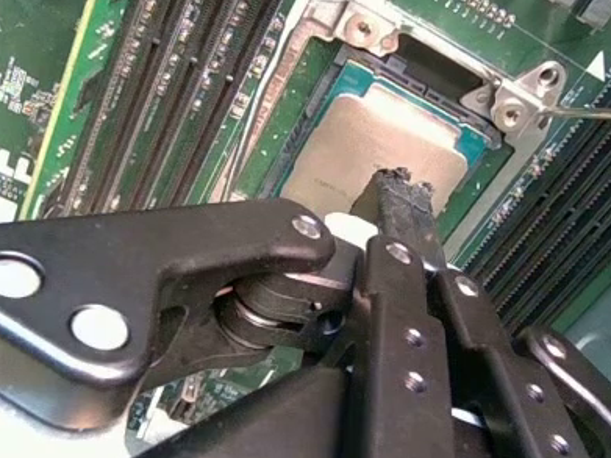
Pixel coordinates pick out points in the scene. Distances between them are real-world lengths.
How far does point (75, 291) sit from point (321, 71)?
110 millimetres

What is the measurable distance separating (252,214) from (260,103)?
71 millimetres

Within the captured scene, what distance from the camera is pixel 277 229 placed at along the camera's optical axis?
107 mm

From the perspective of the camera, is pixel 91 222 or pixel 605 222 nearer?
pixel 91 222

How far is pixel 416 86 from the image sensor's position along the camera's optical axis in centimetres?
16.4

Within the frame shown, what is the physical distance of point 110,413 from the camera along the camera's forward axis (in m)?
0.069

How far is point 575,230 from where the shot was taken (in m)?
0.185

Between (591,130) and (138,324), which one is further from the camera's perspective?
(591,130)

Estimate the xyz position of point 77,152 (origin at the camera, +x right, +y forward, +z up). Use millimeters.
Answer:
(-63, 176, 21)

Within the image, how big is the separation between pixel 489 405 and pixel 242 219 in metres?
0.050

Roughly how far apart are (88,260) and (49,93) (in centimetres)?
11.2

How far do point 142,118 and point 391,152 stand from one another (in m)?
0.068

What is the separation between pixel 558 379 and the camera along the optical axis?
108 millimetres

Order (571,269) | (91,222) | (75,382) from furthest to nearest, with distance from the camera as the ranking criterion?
(571,269) → (91,222) → (75,382)

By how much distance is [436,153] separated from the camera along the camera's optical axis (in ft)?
0.553

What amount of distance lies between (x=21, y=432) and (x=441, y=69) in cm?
13.3

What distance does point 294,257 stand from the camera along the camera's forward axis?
10.4 centimetres

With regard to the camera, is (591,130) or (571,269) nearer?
(591,130)

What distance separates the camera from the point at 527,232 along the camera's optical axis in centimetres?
18.7

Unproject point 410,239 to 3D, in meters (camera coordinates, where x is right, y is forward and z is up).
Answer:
(0.023, 0.132, -0.002)

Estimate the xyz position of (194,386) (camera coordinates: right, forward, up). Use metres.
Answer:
(-0.040, 0.223, -0.057)

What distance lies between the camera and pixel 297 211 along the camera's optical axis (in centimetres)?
11.6

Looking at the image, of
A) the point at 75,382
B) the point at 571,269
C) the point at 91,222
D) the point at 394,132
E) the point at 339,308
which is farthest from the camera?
the point at 571,269
